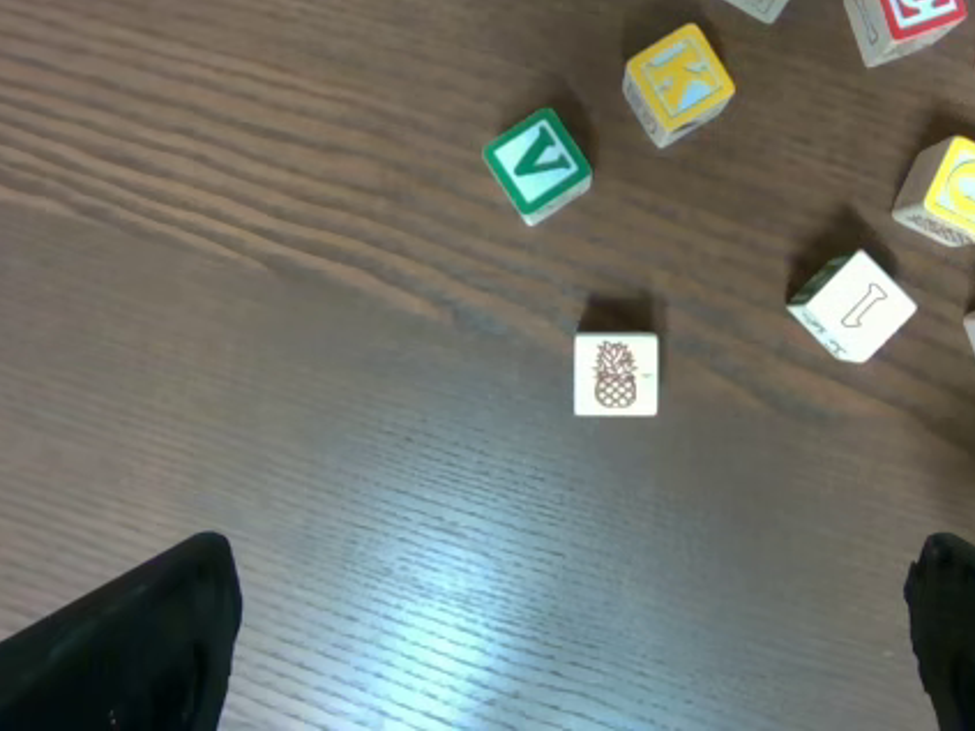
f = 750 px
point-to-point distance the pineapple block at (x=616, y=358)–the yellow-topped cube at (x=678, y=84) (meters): 0.10
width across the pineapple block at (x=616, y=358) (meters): 0.03
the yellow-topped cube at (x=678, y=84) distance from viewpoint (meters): 0.27
